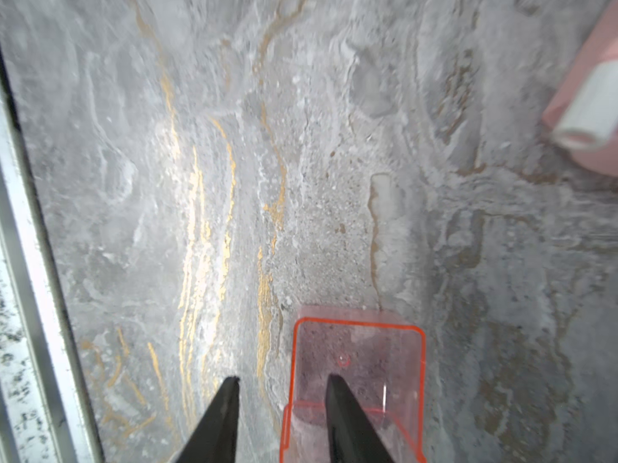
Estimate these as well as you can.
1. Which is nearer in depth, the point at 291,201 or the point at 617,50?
The point at 617,50.
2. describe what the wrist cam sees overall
The view looks down on a marble-patterned surface with a metallic strip along the left side. A clear, box-shaped item with a coloured edge sits at the bottom by two dark gripper fingertips. Part of another object is cut off at the upper right.
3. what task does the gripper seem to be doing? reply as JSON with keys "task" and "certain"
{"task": "possibly reaching for or handling the clear box-shaped item", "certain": false}
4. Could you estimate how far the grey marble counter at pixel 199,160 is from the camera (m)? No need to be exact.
0.13 m.
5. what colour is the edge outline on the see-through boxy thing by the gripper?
It's red-orange.
